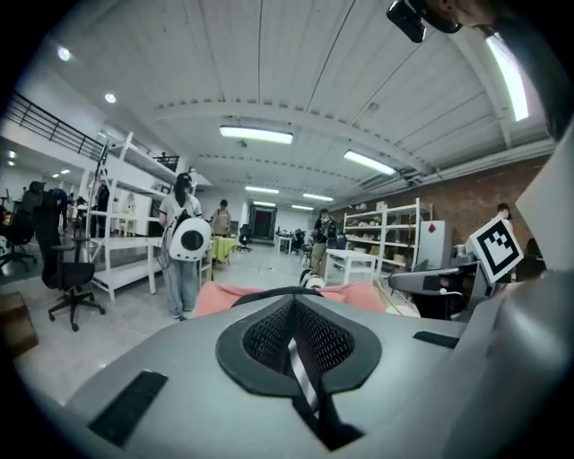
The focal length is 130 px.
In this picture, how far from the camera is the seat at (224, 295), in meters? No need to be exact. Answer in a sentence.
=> The estimated depth of the seat at (224, 295) from the camera is 0.4 m.
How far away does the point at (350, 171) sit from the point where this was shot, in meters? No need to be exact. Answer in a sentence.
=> The depth of the point at (350, 171) is 3.3 m.
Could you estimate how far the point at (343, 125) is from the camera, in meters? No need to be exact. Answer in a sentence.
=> The photo places the point at (343, 125) at a depth of 1.8 m.
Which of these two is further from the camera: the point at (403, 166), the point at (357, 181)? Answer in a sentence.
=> Of the point at (403, 166) and the point at (357, 181), the camera is farther from the point at (357, 181).
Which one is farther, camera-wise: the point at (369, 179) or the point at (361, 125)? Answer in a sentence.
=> Measured from the camera, the farther of the point at (369, 179) and the point at (361, 125) is the point at (369, 179).
